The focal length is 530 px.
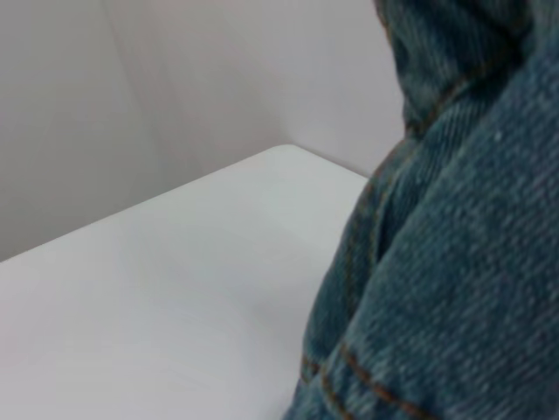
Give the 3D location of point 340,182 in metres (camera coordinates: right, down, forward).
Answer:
(0.062, -0.032, 0.593)

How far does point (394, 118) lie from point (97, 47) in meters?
0.641

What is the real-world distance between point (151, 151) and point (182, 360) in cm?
71.3

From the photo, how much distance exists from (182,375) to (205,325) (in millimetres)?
53

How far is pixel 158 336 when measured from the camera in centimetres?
42.5

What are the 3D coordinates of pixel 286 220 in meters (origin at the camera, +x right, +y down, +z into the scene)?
(0.001, 0.009, 0.546)

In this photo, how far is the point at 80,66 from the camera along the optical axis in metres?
0.919

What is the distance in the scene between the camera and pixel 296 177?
0.627 m

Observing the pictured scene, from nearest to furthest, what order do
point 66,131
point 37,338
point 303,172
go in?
point 37,338 → point 303,172 → point 66,131

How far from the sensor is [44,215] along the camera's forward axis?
981 millimetres

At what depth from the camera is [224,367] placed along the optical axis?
0.380 m

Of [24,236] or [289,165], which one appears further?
[24,236]

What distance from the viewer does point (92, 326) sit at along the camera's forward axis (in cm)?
45.5

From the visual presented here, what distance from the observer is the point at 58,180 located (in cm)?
97.0

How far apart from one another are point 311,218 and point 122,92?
1.924 feet

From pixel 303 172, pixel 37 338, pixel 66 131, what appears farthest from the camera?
pixel 66 131

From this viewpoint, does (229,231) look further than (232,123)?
No

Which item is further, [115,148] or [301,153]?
[115,148]

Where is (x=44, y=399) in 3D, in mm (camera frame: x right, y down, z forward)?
(-175, 137, 390)

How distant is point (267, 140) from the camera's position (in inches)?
29.19

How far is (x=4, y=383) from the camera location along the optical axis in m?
0.413

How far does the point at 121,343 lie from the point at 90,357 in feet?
0.083

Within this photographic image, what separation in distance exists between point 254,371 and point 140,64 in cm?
74.5
